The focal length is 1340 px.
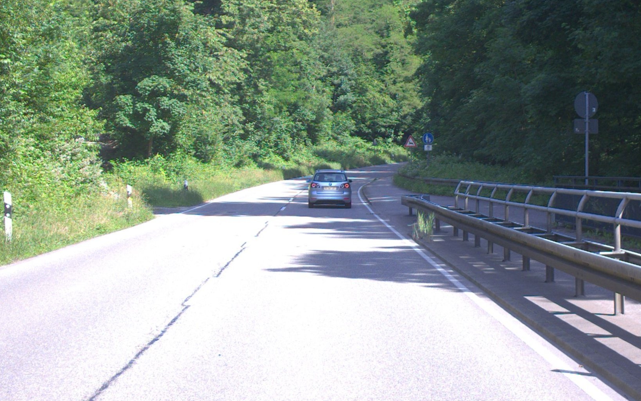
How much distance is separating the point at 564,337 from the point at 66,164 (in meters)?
32.3

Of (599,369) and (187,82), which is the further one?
(187,82)

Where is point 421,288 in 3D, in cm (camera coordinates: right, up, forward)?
(135, -116, 1788)

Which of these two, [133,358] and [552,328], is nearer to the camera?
[133,358]

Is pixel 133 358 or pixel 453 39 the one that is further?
pixel 453 39

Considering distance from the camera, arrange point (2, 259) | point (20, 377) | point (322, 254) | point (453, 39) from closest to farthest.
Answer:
point (20, 377)
point (2, 259)
point (322, 254)
point (453, 39)

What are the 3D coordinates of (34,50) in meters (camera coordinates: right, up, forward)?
(-6.55, 3.41, 30.66)

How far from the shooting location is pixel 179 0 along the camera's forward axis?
60.5 metres

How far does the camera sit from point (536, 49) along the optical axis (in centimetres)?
5700

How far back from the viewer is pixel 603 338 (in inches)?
459

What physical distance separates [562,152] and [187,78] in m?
18.2

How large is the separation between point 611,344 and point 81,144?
35993 millimetres

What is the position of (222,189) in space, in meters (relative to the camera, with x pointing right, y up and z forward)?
(-4.71, 0.53, 64.14)

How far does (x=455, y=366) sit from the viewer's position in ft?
35.4

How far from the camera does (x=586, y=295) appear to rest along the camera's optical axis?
15.3 meters

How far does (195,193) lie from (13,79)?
101 ft

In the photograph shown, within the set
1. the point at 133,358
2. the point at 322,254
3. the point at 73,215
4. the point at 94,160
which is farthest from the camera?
the point at 94,160

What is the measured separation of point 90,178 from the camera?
43.5 metres

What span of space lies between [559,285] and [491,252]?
252 inches

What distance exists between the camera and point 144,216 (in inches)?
1514

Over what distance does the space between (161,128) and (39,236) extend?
36.6 metres

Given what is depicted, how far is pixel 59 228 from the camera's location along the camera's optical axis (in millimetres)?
28104

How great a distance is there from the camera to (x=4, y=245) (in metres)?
23.3
